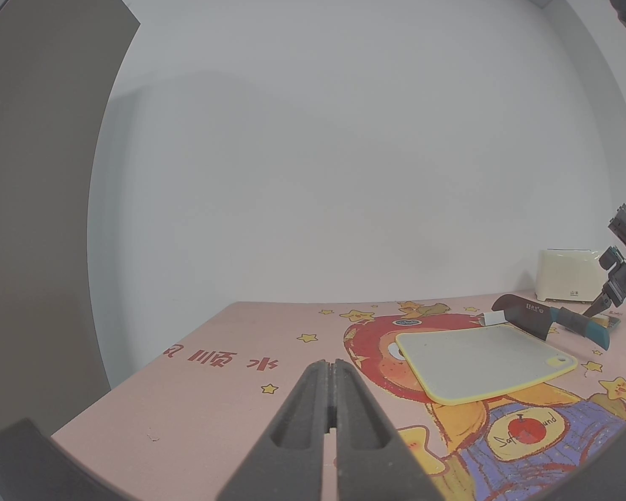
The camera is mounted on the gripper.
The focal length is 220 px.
What's the distance from my viewpoint to point (x=184, y=186)?
Approximately 62.1 cm
Point (x=456, y=92) is how far from the camera?
Approximately 59.2 cm
Point (x=384, y=281) closer than point (x=266, y=387)?
No
Point (x=183, y=172) — depth?
Approximately 62.0 cm
the depth at point (x=420, y=131)?
Approximately 60.6 cm
What's the range from the camera to point (x=149, y=226)?
Approximately 62.6 cm
